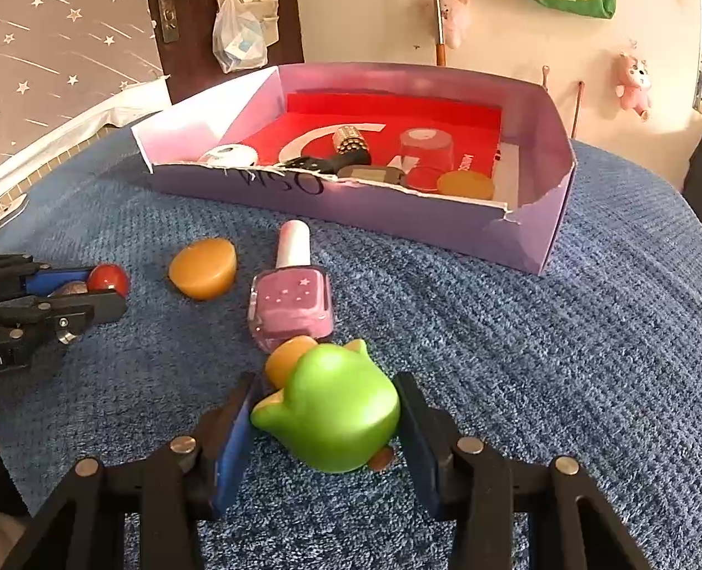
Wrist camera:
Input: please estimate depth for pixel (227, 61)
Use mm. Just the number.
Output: 865
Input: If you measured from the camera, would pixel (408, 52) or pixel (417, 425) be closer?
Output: pixel (417, 425)
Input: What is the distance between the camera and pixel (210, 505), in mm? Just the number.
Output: 60
